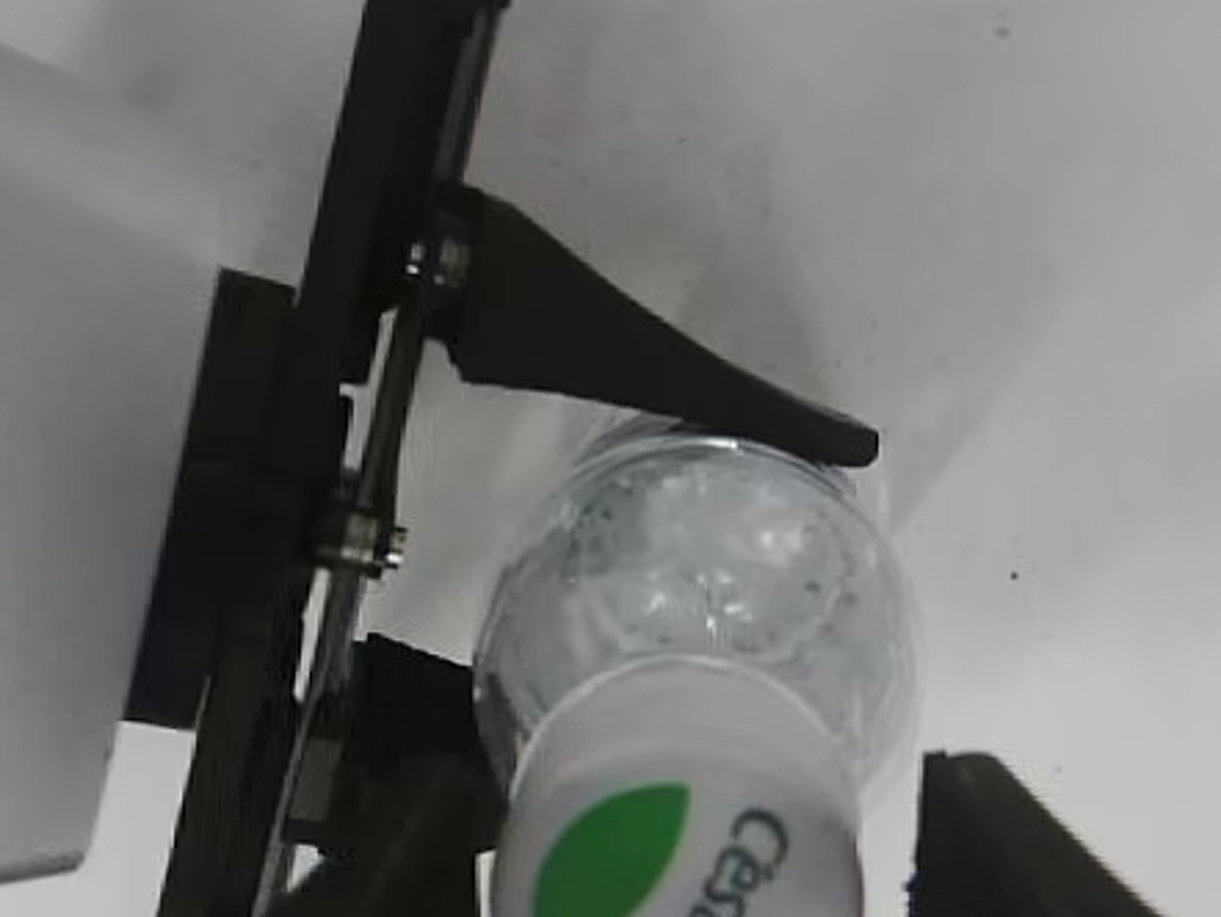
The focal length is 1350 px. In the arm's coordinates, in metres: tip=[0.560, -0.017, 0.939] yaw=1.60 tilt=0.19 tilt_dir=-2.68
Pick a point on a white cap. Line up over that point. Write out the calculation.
White cap: pixel (675, 901)
Going straight down, the gripper lands at: (701, 860)
Gap right in the image ≈ -0.001 m
Gap up in the image ≈ 0.001 m
Image right, in the arm's axes = (cos(yaw), sin(yaw)) = (cos(1.60), sin(1.60)) = (-0.029, 1.000)
Image up, in the arm's axes = (-sin(yaw), cos(yaw)) = (-1.000, -0.029)
Move = gap right × image right + gap up × image up = -0.001 × (-0.029, 1.000) + 0.001 × (-1.000, -0.029) = (-0.001, -0.001) m
New position = tip + move = (0.560, -0.017) + (-0.001, -0.001) = (0.559, -0.018) m
Length of the move = √((-0.001)² + (-0.001)²) = 0.001 m
Lined up before moving (within 0.02 m)? 0.001 < 0.02, so yes
